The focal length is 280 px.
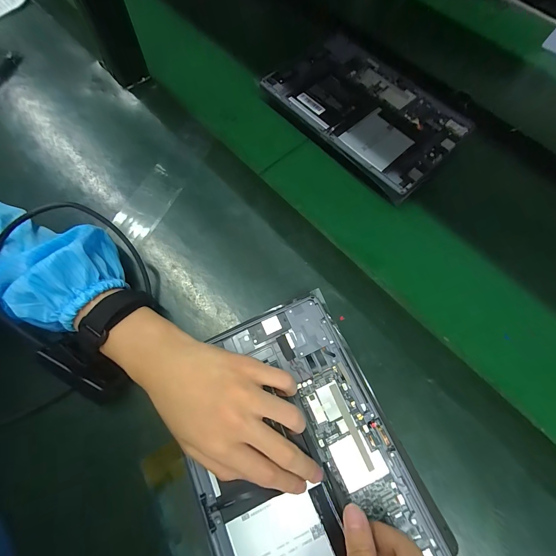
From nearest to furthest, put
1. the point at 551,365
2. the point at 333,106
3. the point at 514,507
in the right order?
the point at 514,507, the point at 551,365, the point at 333,106

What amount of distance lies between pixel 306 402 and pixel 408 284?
0.183 metres

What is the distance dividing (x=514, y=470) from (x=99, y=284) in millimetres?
402

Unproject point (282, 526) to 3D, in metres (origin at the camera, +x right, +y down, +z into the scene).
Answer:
(0.004, 0.200, 0.224)

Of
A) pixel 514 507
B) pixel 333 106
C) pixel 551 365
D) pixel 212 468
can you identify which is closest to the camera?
pixel 212 468

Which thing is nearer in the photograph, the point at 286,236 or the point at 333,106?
the point at 286,236

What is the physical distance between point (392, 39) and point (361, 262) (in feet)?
2.088

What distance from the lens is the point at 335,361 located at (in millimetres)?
265

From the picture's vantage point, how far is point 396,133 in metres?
0.374

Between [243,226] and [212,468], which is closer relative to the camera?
[212,468]

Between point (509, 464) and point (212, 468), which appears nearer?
point (212, 468)

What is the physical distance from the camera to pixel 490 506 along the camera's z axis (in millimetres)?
240

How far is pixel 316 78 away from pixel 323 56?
42mm

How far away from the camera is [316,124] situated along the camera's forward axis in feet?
1.218

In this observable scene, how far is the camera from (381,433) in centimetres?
24.5

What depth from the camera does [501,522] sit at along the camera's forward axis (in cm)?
23.7

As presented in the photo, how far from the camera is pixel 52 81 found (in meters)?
0.434

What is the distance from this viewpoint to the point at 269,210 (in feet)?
1.112

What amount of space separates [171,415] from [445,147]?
44.2cm

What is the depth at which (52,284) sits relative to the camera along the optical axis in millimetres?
231

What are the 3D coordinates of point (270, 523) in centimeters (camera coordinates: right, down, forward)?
(-0.6, 19.8, 22.5)

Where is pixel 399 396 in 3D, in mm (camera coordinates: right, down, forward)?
(116, 114, 267)

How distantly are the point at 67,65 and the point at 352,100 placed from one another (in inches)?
17.83
